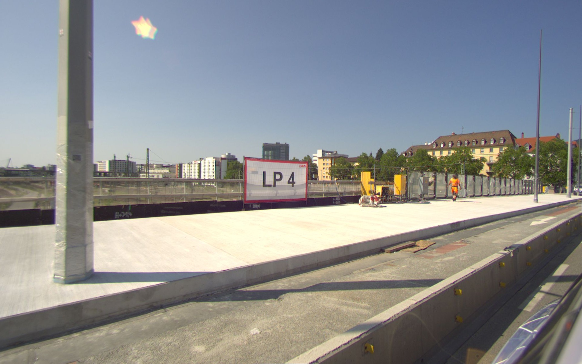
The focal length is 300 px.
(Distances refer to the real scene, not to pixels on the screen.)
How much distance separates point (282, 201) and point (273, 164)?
158cm

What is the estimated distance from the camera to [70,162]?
12.3 feet

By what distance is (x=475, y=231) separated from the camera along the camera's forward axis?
30.6 ft

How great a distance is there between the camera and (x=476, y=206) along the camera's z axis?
1520 cm

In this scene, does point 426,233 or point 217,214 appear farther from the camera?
point 217,214

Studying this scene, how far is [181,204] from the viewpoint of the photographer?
33.3ft

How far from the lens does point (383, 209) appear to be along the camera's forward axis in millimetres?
12567

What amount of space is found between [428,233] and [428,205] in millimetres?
6979

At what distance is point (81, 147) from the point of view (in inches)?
151

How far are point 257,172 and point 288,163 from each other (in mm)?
1645

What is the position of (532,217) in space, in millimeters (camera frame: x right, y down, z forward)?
(10766, 1649, 13183)

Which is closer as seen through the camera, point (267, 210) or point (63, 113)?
point (63, 113)

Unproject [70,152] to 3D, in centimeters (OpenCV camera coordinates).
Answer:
(-269, -31, 374)

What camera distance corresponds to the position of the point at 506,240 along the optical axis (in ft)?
25.0

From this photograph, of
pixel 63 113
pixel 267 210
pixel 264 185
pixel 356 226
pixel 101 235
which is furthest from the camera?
pixel 264 185

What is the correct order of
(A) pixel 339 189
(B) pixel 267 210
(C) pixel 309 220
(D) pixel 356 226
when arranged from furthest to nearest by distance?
(A) pixel 339 189
(B) pixel 267 210
(C) pixel 309 220
(D) pixel 356 226

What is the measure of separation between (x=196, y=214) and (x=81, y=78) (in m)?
6.06

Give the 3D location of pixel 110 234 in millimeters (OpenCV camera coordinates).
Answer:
(-3804, 1150, 6494)

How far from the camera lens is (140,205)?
9349 millimetres

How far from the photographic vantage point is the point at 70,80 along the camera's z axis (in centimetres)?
376

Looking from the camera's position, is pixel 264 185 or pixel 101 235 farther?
pixel 264 185

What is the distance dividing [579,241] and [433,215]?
13.1 feet

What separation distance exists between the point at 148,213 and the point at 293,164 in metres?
6.20
